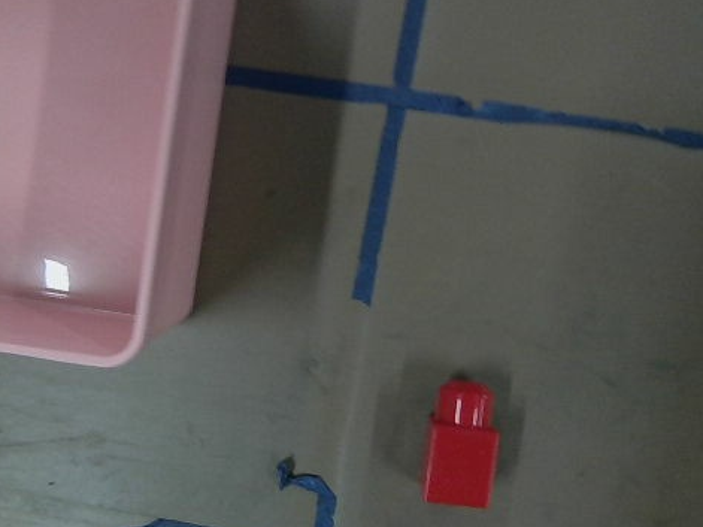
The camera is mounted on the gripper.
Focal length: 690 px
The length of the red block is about 2.3 in.
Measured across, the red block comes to 1.2 in.
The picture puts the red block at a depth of 12.7 in.
